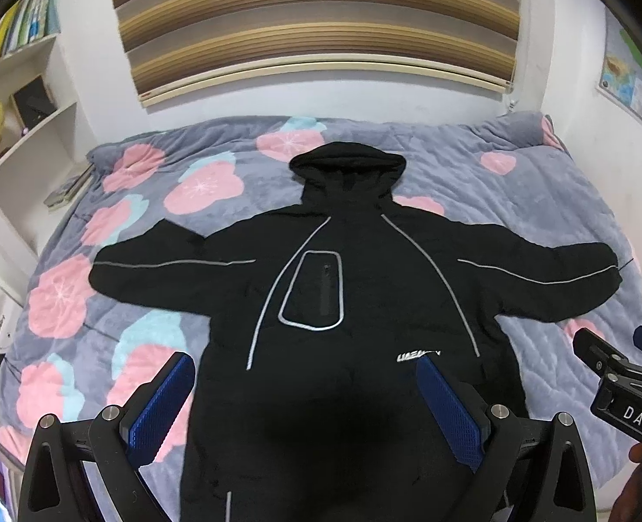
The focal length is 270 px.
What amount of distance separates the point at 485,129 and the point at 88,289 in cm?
129.1

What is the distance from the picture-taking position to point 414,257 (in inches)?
19.55

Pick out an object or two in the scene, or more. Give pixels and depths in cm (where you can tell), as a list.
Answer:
- black hooded jacket [348, 310]: 43.3 cm
- striped blind [313, 28]

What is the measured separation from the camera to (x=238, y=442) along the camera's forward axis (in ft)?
0.97

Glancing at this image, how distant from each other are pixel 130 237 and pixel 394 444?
73.2 cm

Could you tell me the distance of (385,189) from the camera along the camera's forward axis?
2.019 ft

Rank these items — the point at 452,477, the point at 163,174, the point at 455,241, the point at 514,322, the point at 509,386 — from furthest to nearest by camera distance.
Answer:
the point at 163,174 > the point at 455,241 > the point at 514,322 > the point at 509,386 > the point at 452,477

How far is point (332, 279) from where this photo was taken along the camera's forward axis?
471mm

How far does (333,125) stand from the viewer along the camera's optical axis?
31.34 inches

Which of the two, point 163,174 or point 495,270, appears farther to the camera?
point 163,174

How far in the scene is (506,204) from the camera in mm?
598

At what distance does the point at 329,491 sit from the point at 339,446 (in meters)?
0.07

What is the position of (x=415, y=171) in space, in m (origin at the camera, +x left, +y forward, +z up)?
(-0.268, 0.688, 0.252)

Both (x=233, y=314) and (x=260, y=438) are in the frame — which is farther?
(x=233, y=314)

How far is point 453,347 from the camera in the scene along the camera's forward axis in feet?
1.25

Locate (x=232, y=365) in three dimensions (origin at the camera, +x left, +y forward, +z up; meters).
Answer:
(0.136, 0.373, -0.161)

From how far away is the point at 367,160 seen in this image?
24.70 inches

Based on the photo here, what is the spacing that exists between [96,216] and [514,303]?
1170mm
